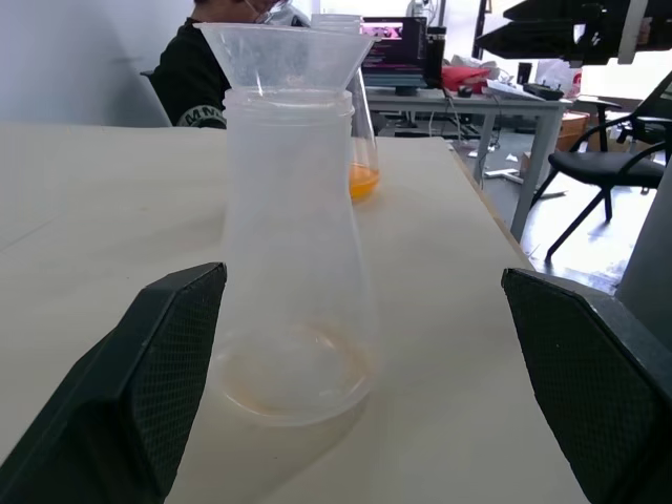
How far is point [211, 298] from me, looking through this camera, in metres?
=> Somewhere near 0.090 metres.
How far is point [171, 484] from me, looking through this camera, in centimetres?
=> Roughly 6.9 centimetres from the viewpoint.
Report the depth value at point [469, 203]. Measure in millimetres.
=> The depth is 432 millimetres.
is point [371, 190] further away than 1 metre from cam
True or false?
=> false
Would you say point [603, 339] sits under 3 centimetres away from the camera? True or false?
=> false
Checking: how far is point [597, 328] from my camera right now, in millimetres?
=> It's 67 millimetres away.
